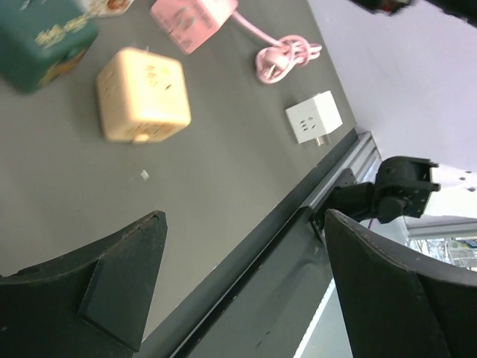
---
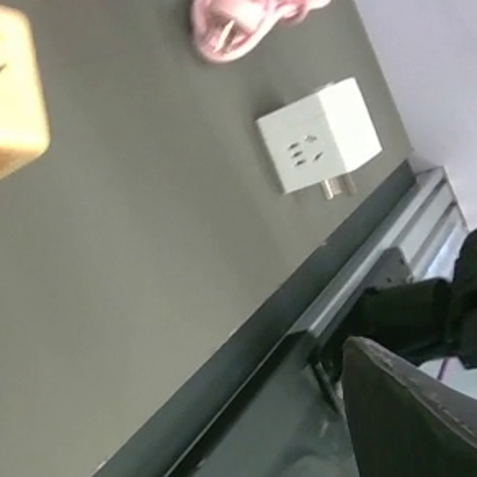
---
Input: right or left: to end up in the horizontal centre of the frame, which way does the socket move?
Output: left
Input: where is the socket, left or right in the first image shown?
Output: right
